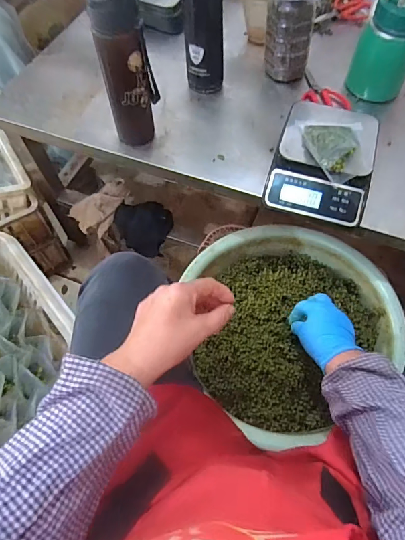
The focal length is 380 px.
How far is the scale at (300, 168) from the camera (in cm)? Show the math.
Edges: (336, 107), (309, 218)
Physical span ≈ 18.2 cm
Span in pixels = sqrt((336 - 309)^2 + (218 - 107)^2) = 114 px
Distance = focal length * physical span / span in pixels = 380 * 18.2 / 114 = 60.7 cm
